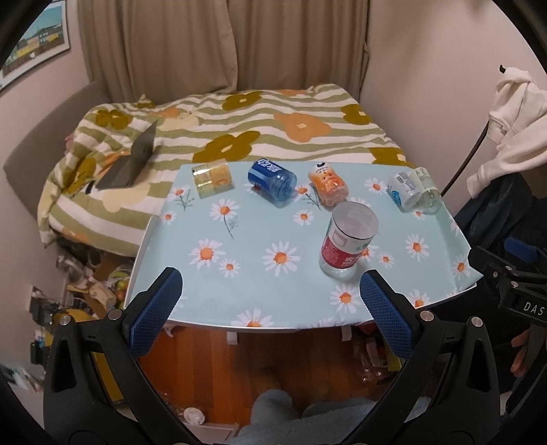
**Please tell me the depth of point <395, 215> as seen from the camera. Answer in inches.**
16.6

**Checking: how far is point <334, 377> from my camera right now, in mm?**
744

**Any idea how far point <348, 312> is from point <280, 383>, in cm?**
79.1

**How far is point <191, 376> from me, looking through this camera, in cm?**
73.5

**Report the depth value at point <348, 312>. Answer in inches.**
11.6

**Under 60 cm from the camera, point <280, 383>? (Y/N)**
N.

